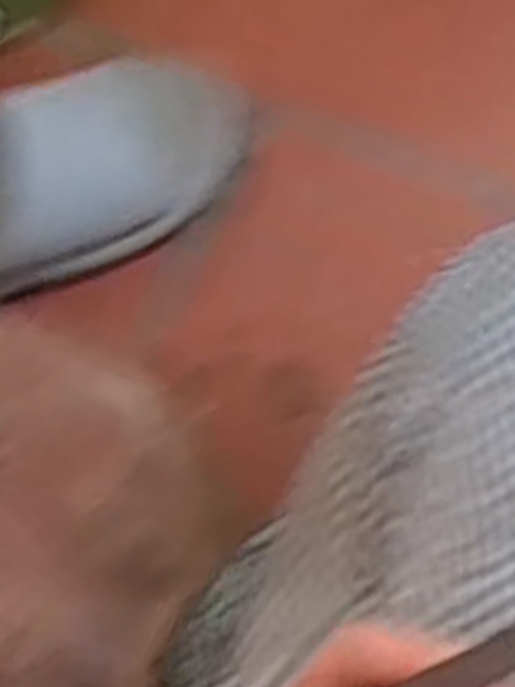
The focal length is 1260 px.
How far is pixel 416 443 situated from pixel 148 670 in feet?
0.510

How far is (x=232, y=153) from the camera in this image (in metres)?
0.734

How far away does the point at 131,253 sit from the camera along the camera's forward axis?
71.9 cm

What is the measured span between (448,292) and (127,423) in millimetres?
151

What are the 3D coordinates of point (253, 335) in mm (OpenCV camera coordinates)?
(-2, -5, 717)

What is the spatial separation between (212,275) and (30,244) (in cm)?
10.5

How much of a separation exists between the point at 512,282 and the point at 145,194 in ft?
0.841

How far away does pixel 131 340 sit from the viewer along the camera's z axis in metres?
0.698

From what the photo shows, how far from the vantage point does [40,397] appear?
0.535m

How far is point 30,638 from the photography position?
53.8 centimetres

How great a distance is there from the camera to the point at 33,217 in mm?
679

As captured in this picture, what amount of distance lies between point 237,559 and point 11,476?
0.466 ft

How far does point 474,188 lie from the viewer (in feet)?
2.435

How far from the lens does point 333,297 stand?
0.730 metres

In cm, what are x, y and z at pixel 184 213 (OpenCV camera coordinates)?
(-4.1, -7.5, 72.9)

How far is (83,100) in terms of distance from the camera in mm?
683

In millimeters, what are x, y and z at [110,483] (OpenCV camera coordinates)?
(-62, 59, 551)
